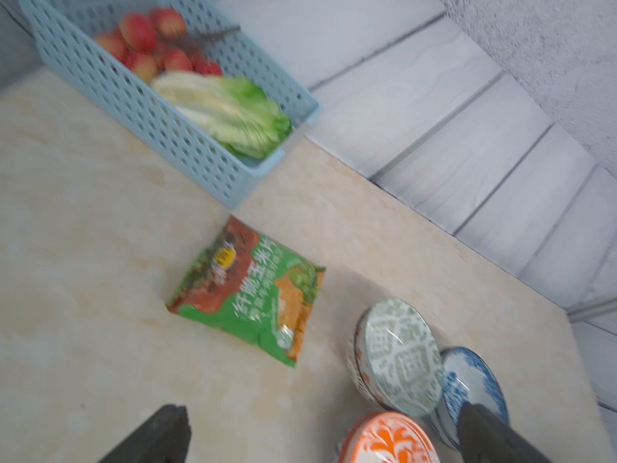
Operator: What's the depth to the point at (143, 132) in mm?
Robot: 345
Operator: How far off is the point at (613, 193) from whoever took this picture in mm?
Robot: 552
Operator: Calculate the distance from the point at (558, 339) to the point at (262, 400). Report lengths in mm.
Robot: 756
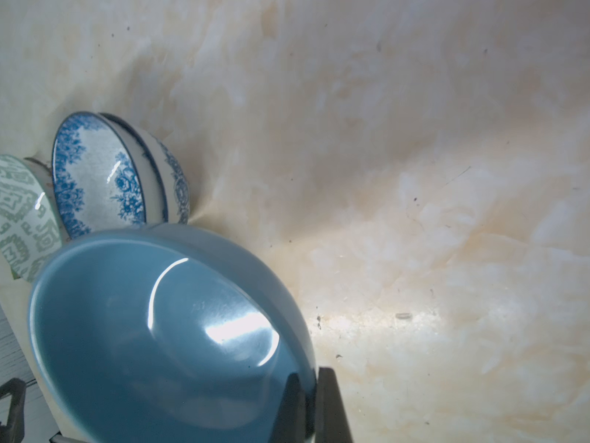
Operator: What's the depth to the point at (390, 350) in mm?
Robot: 195
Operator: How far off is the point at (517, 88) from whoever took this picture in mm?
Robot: 134
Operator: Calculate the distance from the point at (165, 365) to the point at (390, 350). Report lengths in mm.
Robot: 162
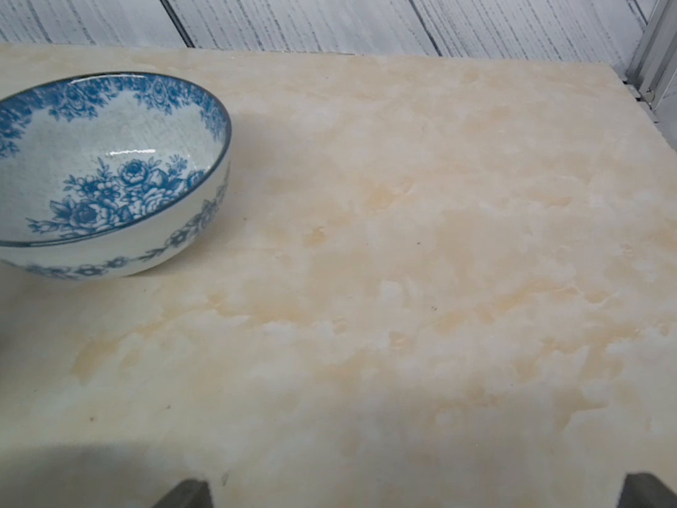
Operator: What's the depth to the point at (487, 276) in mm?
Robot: 208
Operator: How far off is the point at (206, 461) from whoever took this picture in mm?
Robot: 169
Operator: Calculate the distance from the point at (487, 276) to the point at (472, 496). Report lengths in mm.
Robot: 96
